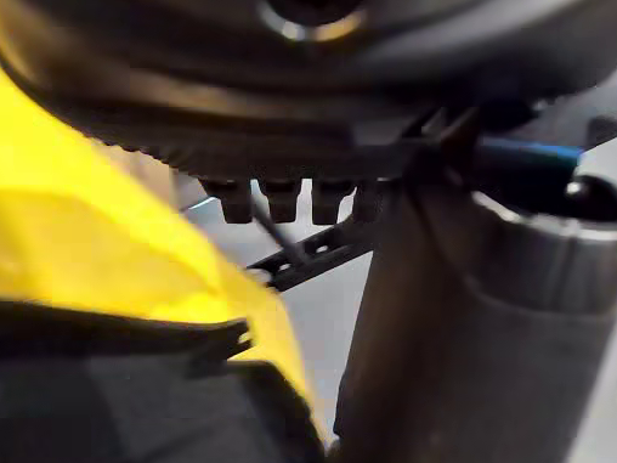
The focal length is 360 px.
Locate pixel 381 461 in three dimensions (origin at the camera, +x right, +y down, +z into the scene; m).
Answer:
(0.015, 0.046, 0.070)

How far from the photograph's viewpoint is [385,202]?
7.1 cm

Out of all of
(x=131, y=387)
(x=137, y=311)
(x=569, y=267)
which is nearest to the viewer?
(x=569, y=267)

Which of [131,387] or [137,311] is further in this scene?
[137,311]

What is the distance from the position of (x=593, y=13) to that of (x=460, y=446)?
6.2 cm

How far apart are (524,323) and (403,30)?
0.04 metres

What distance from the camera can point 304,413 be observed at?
0.11m

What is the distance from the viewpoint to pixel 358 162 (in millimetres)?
67

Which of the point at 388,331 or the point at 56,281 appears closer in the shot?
the point at 388,331

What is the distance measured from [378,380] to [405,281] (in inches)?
0.85

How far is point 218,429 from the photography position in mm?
101

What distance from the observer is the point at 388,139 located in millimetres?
60

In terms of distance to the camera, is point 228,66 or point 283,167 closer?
point 228,66

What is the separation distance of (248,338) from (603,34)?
6.01 inches

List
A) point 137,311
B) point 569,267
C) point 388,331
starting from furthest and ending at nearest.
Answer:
1. point 137,311
2. point 388,331
3. point 569,267

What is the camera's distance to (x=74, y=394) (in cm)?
8.4

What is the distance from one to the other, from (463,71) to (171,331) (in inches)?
3.88

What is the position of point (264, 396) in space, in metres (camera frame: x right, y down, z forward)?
(-0.014, 0.051, 0.108)

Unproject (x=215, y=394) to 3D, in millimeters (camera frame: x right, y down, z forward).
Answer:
(-27, 48, 102)

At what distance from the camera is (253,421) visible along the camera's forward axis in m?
0.10

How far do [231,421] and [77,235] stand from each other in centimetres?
9.8

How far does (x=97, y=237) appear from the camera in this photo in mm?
153

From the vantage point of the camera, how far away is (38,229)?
0.13m
